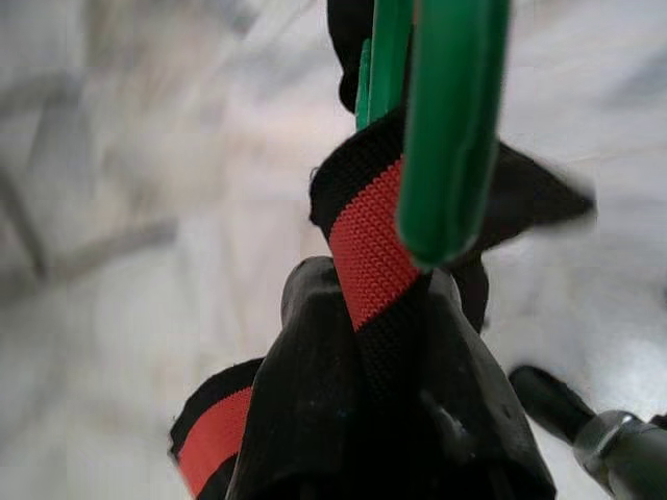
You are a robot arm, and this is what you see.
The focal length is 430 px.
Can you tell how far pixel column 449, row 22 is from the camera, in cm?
5.7cm.
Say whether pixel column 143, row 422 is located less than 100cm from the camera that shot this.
Yes.
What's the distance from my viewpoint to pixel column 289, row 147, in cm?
83.3cm.
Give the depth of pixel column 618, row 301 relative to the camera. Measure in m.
0.613m.
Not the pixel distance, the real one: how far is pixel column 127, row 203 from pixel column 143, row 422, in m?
0.450m.
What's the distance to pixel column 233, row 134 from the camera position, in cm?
86.3cm.
